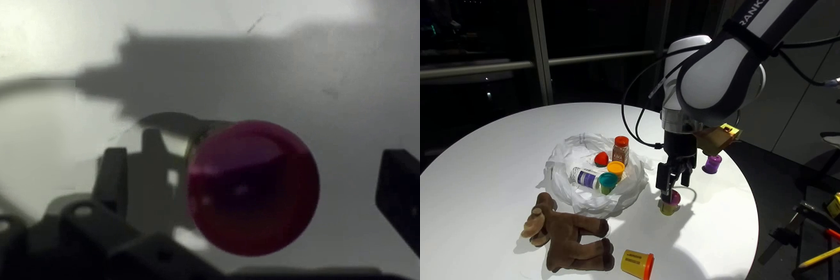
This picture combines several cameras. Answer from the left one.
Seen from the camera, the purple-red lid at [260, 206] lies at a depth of 18 centimetres.
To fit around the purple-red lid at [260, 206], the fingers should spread 5 centimetres.
